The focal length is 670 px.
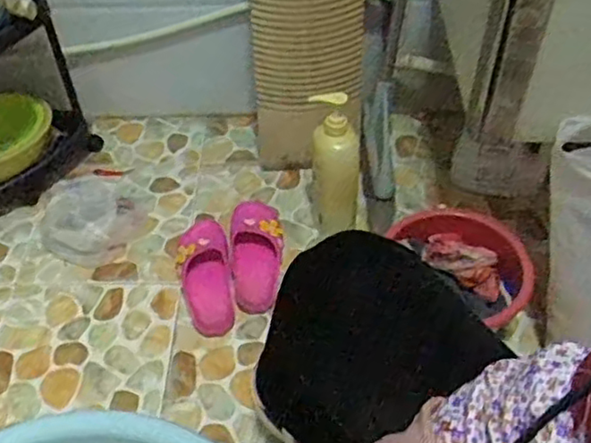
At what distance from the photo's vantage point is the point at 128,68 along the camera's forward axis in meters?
1.291

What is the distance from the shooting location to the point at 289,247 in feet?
3.716

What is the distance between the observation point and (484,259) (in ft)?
2.917

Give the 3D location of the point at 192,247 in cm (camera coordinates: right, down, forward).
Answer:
(-17.1, 4.4, 110.3)

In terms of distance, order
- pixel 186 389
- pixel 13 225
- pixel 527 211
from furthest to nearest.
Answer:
pixel 13 225 → pixel 527 211 → pixel 186 389

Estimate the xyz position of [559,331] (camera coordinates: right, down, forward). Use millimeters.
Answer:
(335, 140, 856)

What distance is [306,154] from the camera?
130.6cm

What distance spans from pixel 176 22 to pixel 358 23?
0.331 m

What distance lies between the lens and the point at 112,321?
110.5 centimetres

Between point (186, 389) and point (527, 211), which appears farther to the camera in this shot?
point (527, 211)

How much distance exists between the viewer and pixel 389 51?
46.54 inches

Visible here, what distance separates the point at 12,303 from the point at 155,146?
0.421 meters

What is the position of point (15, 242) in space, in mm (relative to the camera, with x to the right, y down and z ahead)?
(-524, 39, 1229)

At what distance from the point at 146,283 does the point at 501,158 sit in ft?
2.054

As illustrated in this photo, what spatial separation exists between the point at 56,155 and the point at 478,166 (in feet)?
2.630

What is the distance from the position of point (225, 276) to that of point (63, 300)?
0.289 meters

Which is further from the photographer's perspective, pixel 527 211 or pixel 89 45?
pixel 89 45

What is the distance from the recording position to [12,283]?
1.155m

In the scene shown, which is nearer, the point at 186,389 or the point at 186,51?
the point at 186,389

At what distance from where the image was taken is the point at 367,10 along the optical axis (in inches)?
43.03

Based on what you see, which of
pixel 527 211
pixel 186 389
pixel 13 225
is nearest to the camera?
pixel 186 389

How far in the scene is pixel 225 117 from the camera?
4.457 ft

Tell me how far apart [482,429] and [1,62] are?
1104 mm
